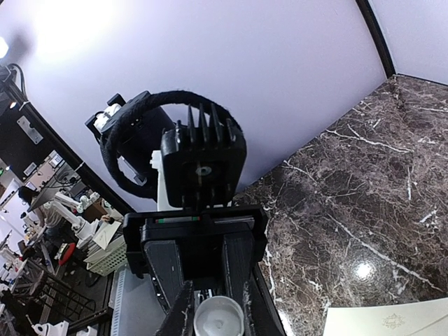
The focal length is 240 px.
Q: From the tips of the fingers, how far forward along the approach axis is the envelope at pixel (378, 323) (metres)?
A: 0.060 meters
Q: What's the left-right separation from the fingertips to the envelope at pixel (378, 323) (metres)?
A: 0.232 meters to the right
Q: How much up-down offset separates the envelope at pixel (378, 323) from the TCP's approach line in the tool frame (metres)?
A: 0.220 meters down
